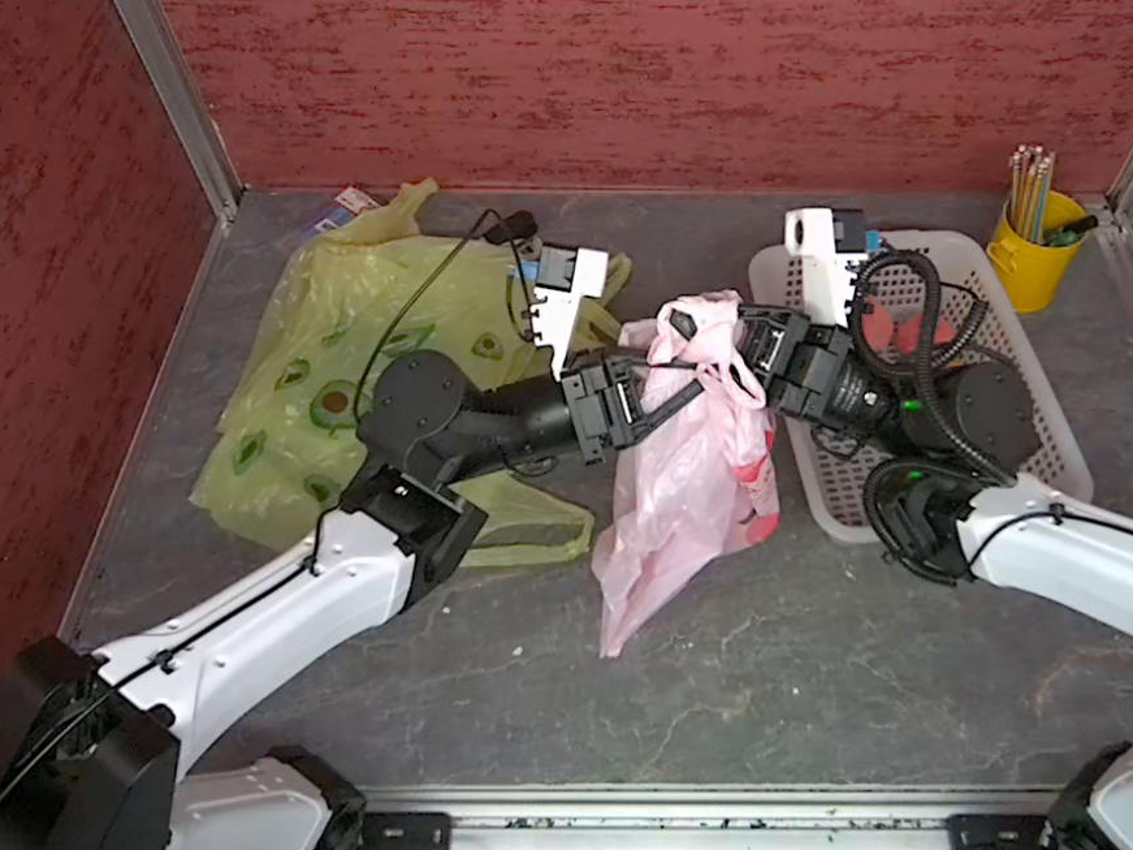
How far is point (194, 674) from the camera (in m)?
0.459
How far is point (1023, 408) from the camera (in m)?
0.578
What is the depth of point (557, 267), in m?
0.633
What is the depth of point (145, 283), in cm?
107.8
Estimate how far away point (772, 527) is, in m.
0.731
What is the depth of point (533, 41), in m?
1.079
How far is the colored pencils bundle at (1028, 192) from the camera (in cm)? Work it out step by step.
Actual span ≈ 10.7 cm
Endpoints: (1020, 239), (1036, 144)
Span in pixels = √((1036 - 1020)² + (239 - 144)²) = 96 px
Focal length ≈ 940 px
Depth = focal length × actual span / span in pixels = 940 × 10.7 / 96 = 104.8 cm
